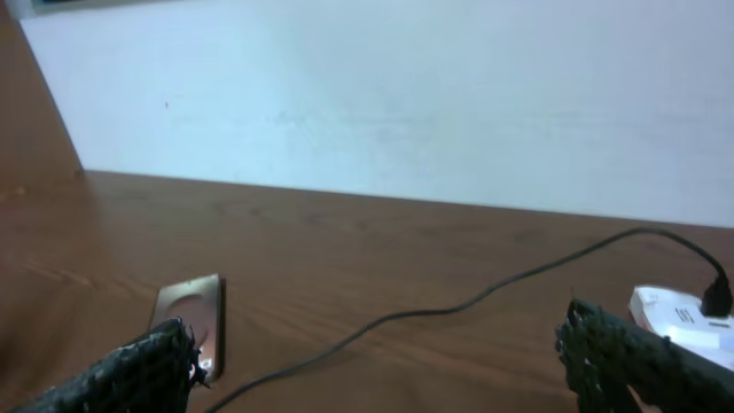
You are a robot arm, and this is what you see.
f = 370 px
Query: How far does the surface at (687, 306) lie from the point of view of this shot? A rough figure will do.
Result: 31 centimeters
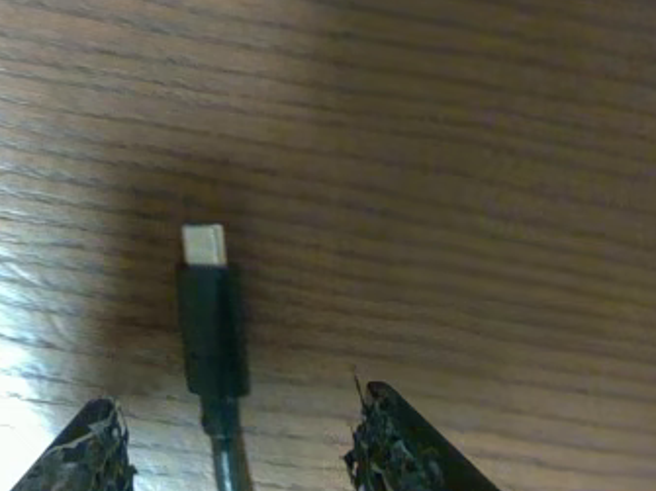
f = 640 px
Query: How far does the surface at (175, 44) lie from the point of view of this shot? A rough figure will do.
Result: 11 centimeters
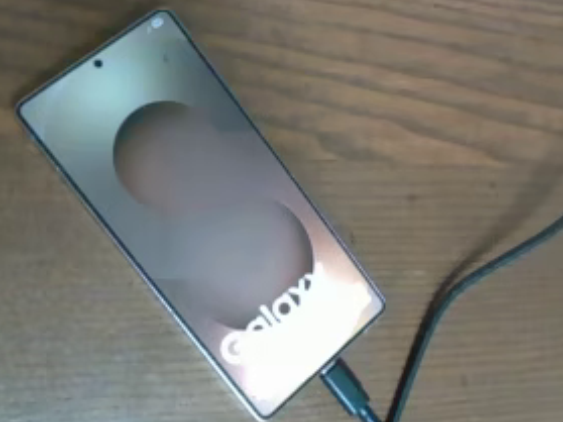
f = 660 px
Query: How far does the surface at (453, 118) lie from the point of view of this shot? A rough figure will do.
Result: 33 centimeters
